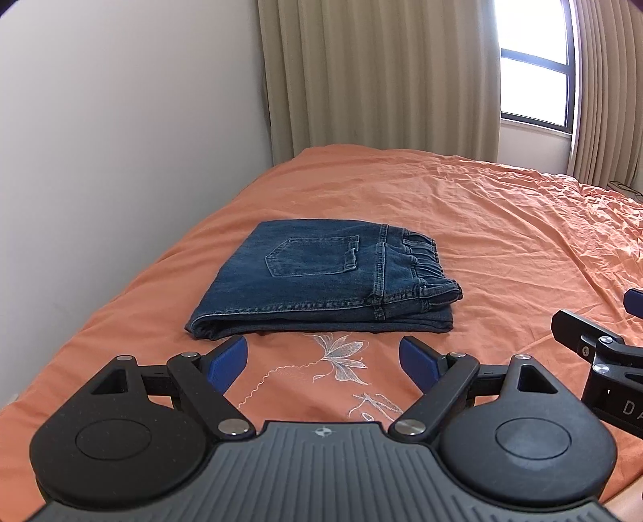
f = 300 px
The distance between the camera and the spot at pixel <299, 342> comes out to 25.0 centimetres.
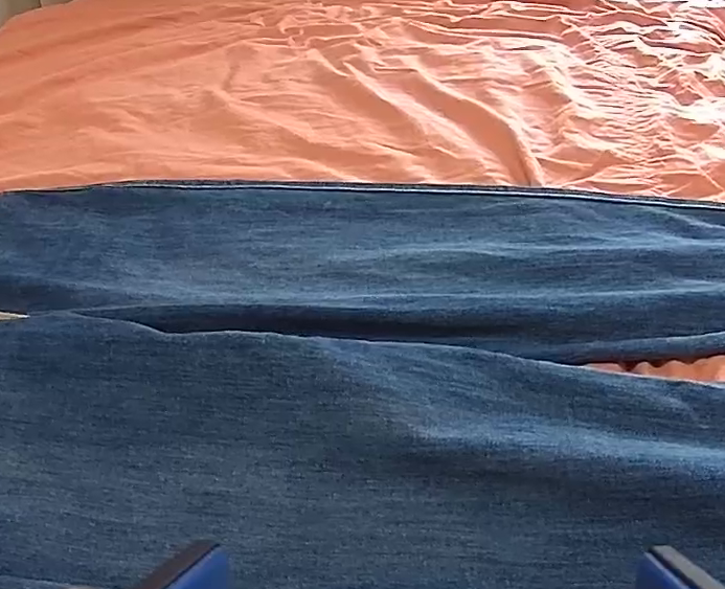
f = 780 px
The distance between the camera and the spot at pixel <49, 236> comes out to 59.9 centimetres.
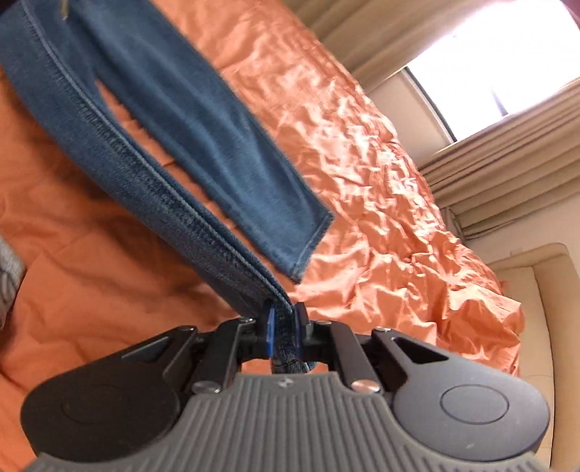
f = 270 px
The distance between the camera and the spot at pixel <393, 121> comes out to 150.3 centimetres.
